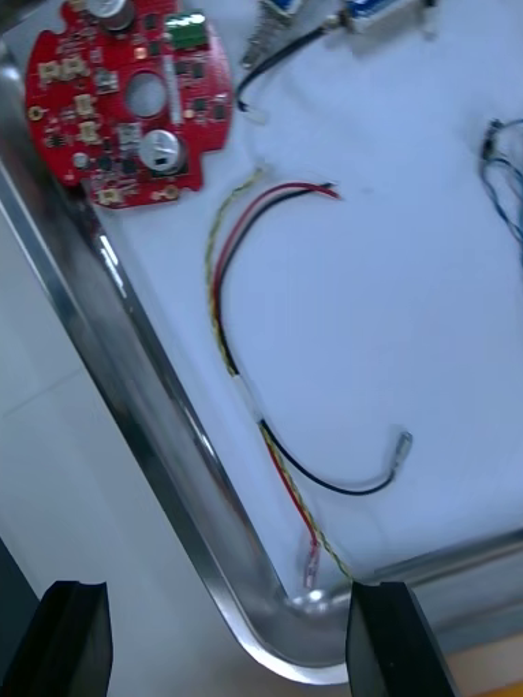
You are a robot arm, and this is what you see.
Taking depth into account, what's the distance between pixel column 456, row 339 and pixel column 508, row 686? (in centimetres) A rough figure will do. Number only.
17

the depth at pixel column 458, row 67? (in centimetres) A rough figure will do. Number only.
21

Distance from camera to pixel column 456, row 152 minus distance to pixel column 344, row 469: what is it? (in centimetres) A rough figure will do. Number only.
-3

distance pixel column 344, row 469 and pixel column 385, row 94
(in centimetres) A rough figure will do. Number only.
16

